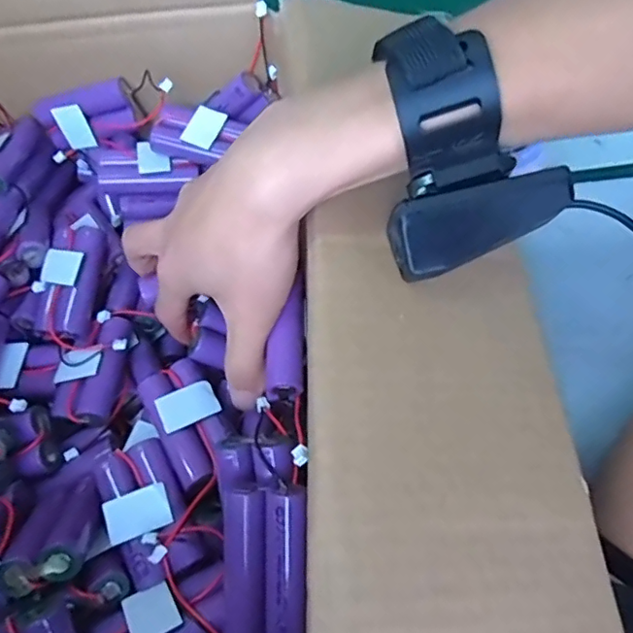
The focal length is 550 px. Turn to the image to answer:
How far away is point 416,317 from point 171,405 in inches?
5.57

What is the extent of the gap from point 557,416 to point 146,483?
195 mm

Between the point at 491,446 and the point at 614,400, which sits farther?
the point at 614,400

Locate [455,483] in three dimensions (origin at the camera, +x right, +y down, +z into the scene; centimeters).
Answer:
(5.0, 6.0, 19.5)

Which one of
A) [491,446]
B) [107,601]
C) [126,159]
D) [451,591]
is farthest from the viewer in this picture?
[126,159]

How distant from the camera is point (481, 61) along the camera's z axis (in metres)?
0.187

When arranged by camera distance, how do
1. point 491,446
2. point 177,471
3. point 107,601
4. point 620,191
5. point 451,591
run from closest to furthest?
point 451,591
point 491,446
point 107,601
point 177,471
point 620,191

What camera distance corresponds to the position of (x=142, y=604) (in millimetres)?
246

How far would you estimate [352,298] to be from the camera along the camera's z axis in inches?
8.66

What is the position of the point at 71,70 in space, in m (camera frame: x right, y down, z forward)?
(-0.165, -0.165, 0.366)

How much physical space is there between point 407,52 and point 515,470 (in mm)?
156

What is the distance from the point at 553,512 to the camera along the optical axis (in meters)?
0.200

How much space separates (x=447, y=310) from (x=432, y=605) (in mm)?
112

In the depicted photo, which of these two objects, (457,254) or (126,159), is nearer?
(457,254)

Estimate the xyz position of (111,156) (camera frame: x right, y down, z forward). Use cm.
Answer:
(-14.0, -10.9, 37.1)

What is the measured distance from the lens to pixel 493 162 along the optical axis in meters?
0.210

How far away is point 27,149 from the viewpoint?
1.289ft

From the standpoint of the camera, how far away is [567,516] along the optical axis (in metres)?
0.200

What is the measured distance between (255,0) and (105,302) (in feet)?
0.680

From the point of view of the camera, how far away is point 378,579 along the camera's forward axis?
0.173 m

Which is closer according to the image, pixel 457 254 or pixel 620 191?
pixel 457 254

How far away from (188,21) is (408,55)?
208 millimetres

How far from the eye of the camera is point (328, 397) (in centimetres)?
20.1
